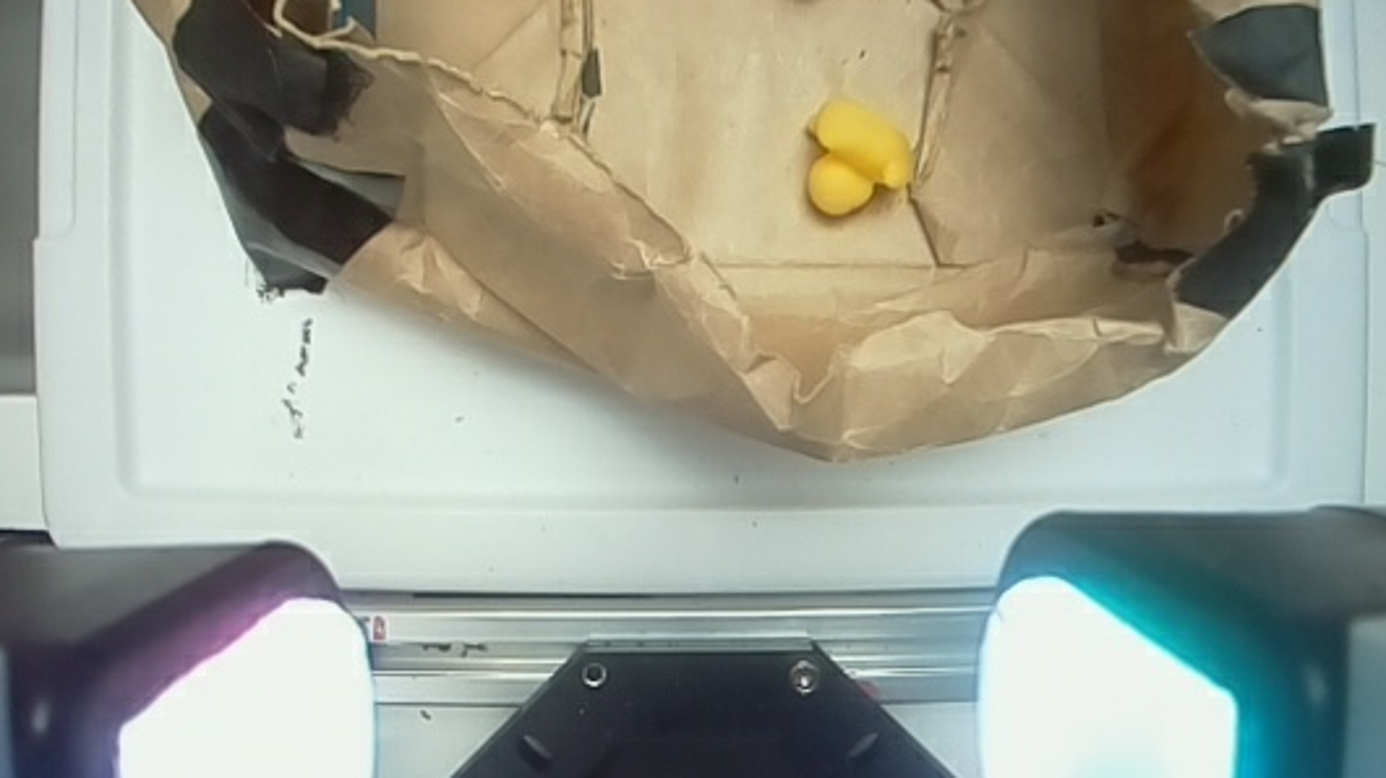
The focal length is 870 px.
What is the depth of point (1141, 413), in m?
0.255
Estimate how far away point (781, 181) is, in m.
0.258
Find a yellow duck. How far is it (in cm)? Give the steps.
Pixel: (870, 155)
Opposite edges: (860, 105), (860, 207)
Apparent size = 207 − 105 = 102 px
Physical size ≈ 2.8 cm
Depth = focal length × physical size / apparent size = 870 × 2.8 / 102 = 23.9 cm
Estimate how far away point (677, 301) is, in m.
0.133
